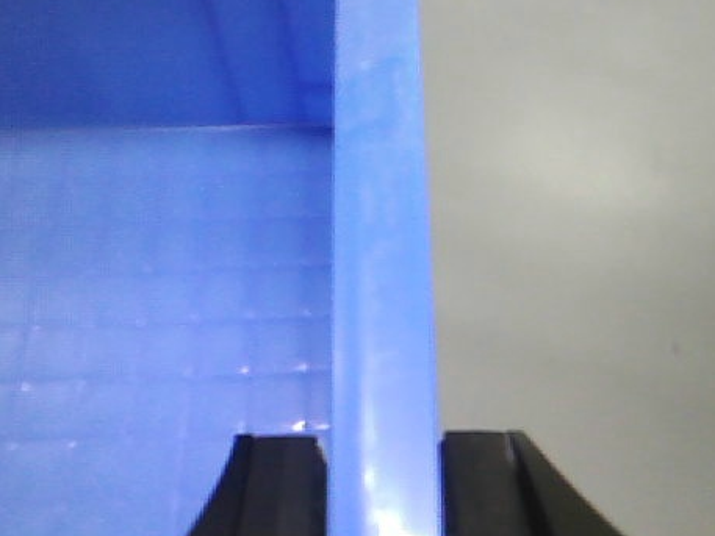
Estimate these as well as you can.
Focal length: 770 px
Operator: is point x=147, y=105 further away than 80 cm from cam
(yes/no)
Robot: no
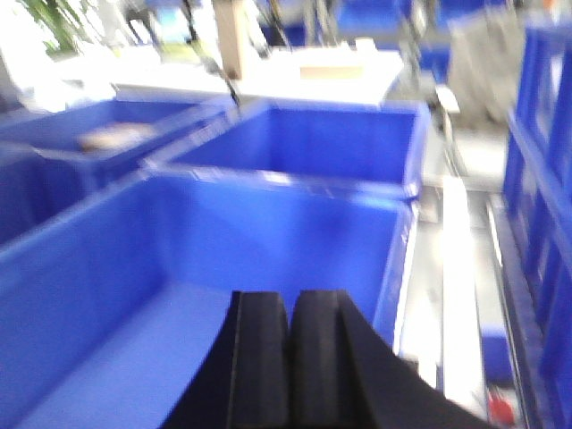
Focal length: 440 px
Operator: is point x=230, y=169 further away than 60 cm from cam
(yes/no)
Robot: yes
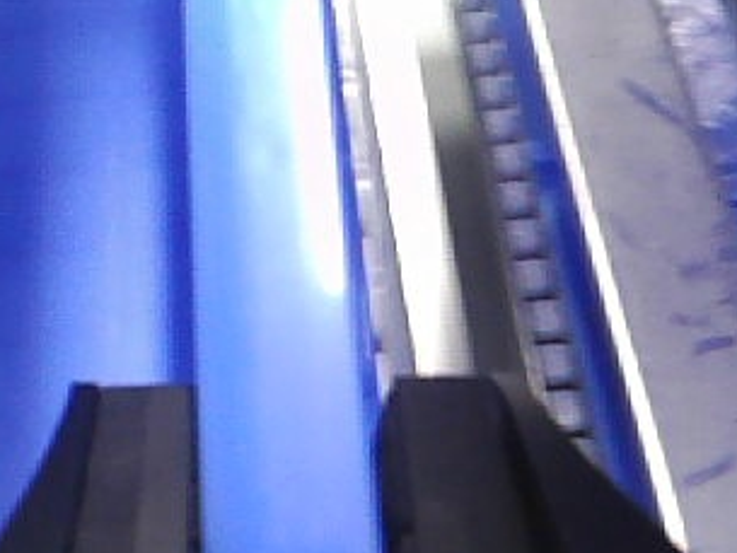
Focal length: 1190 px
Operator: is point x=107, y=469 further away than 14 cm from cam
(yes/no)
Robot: no
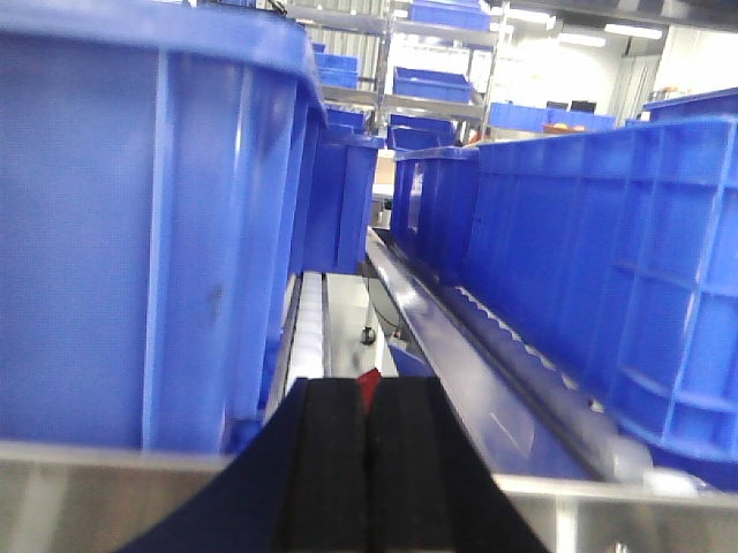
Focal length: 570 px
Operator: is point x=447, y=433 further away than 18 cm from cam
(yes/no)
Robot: no
